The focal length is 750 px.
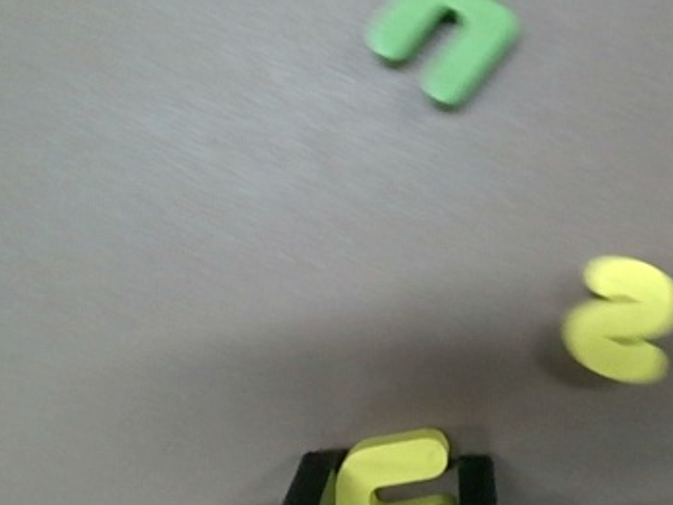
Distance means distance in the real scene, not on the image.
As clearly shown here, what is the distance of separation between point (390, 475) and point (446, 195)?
0.057 meters

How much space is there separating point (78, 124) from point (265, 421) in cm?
7.4

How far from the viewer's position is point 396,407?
158mm

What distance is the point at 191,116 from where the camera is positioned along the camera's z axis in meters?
0.161

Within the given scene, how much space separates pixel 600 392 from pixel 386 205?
0.060 meters

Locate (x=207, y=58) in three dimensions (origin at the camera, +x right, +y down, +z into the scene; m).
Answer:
(-0.027, -0.041, 0.161)

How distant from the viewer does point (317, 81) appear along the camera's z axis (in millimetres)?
158

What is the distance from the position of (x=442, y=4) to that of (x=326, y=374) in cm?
8.0

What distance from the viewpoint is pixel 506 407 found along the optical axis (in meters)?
0.155

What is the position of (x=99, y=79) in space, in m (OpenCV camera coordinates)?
(-0.049, -0.037, 0.164)

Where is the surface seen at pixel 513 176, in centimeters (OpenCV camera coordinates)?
(3.7, -1.6, 15.3)

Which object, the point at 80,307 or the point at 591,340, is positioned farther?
the point at 80,307

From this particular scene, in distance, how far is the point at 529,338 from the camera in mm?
154

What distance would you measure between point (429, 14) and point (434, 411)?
82 mm

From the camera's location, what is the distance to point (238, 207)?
16.1 cm

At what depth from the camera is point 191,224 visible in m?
0.162

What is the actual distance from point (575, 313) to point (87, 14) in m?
0.121

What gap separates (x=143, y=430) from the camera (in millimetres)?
165

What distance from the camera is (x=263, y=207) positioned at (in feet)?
0.525
